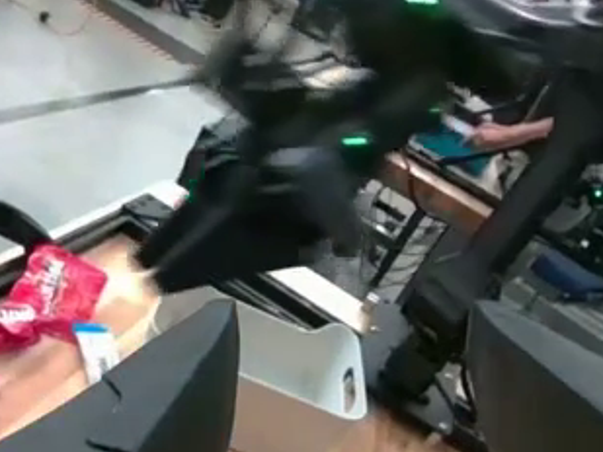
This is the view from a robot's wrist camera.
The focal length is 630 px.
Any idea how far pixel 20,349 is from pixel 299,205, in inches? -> approximately 13.3 in
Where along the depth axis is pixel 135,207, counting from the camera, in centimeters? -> approximately 75.2 cm
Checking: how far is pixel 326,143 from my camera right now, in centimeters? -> approximately 34.1 cm
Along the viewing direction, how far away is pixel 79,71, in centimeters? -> approximately 353.0 cm
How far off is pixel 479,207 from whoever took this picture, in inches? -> approximately 66.8 in
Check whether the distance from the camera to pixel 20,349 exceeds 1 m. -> no
